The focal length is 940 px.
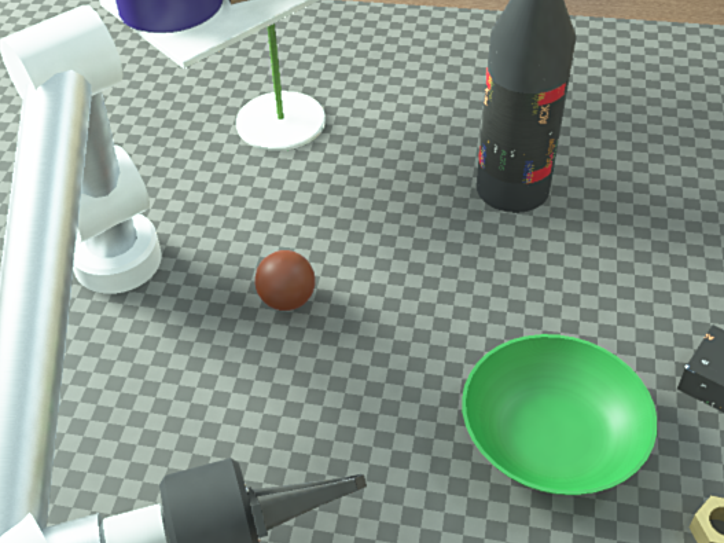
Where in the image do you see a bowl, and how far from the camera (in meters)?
(559, 414), 0.805 meters

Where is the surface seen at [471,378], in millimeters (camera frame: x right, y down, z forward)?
(91, 89, 790)

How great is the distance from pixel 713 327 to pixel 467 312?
0.212 m

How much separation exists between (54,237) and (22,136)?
0.088 m

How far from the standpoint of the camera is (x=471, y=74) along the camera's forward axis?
1.134 meters

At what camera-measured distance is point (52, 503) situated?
0.759m

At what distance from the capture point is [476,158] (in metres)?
1.032

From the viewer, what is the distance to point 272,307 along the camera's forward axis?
0.871m

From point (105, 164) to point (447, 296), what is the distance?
0.338 metres

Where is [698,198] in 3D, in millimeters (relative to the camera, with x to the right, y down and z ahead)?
(343, -74, 983)

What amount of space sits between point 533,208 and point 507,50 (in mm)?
192

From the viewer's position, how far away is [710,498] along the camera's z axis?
733 millimetres

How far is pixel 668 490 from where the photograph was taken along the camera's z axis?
761 millimetres

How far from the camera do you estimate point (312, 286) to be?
87.1 centimetres

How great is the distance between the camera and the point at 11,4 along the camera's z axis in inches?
49.89

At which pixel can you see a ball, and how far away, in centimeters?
(285, 281), 85.2 centimeters
